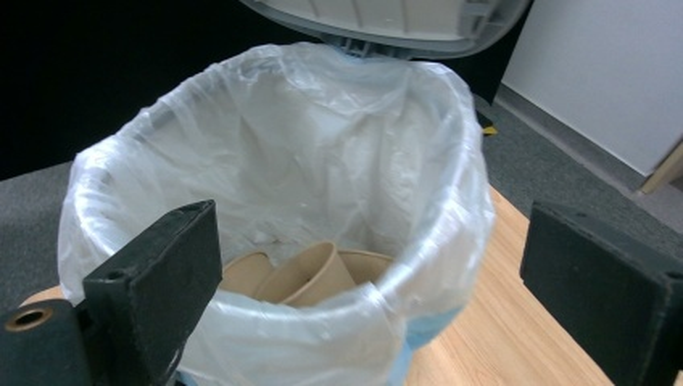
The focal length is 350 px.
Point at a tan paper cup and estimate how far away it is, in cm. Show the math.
Pixel: (250, 269)
Edges: (232, 262), (258, 284)
Size in pixels = sqrt((258 - 232)**2 + (284 - 262)**2) = 34 px
Physical size ~ 2.9 cm
Distance = focal length * physical size / size in pixels = 350 * 2.9 / 34 = 29.9 cm
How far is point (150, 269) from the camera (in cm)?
6.3
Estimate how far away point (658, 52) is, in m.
1.102
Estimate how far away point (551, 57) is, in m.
1.417
